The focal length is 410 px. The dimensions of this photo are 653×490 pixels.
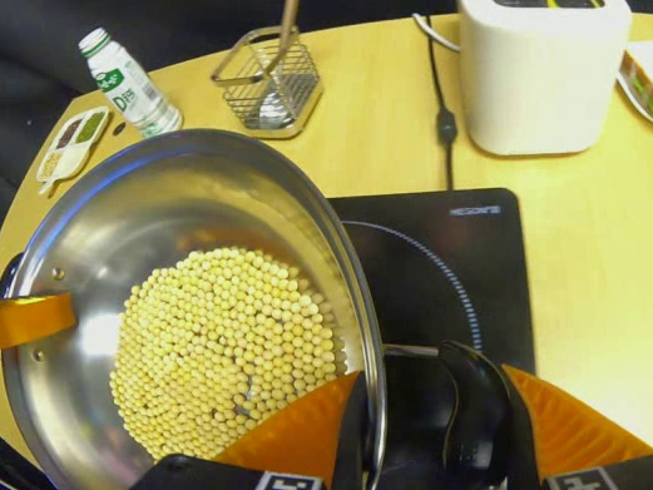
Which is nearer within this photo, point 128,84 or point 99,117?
point 128,84

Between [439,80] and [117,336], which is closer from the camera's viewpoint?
[117,336]

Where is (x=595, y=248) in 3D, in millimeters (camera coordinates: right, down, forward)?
(210, 9, 268)

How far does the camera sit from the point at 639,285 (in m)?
0.24

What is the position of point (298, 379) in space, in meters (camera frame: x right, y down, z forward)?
(-0.017, 0.076, 0.195)

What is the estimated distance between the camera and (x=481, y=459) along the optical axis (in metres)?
0.09

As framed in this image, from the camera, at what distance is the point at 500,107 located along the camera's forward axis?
0.900 ft

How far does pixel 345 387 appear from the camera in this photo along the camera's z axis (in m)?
0.13

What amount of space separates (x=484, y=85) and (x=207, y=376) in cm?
29.4

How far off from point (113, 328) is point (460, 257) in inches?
9.99

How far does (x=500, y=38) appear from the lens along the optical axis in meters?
0.21

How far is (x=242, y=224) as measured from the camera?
0.23 m

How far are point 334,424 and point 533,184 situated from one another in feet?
0.97

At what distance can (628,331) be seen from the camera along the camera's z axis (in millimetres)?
231

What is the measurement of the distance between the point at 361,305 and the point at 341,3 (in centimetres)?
69.1

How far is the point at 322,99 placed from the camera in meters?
0.46

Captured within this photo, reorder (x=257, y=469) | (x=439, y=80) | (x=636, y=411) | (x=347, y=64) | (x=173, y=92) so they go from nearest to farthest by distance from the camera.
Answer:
(x=257, y=469)
(x=636, y=411)
(x=439, y=80)
(x=347, y=64)
(x=173, y=92)

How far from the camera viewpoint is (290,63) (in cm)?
40.5

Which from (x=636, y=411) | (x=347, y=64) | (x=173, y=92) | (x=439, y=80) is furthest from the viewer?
(x=173, y=92)

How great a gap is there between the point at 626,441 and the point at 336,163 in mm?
373

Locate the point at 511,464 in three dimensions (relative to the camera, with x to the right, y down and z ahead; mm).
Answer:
(40, 63, 78)

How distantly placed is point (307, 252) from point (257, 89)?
0.29 metres

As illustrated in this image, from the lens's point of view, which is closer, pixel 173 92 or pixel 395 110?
pixel 395 110
